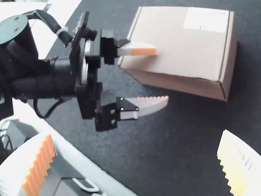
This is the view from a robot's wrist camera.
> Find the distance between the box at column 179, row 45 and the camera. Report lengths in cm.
Around 32 cm.
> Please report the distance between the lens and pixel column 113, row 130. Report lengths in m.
Around 0.44 m.
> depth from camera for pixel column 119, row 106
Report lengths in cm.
Around 28 cm.
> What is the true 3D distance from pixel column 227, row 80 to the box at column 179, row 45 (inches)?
Around 3 in.
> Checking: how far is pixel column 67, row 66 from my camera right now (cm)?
Around 26 cm.
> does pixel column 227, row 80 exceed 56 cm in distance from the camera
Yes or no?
No.
